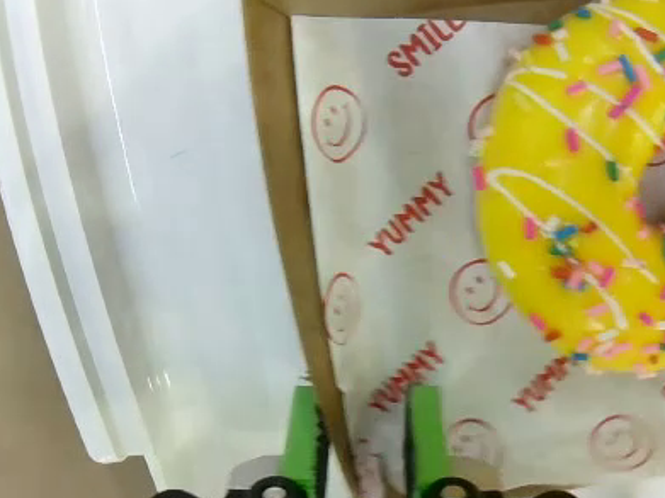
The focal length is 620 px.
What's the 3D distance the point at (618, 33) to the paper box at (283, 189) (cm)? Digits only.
8.0
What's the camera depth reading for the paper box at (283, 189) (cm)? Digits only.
13.7
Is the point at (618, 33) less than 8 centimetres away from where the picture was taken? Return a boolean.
False
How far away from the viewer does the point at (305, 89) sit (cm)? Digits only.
14.2
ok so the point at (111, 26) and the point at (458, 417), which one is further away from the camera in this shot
point at (458, 417)
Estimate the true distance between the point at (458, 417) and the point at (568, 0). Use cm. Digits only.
11.1
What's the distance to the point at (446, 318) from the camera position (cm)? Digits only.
15.8
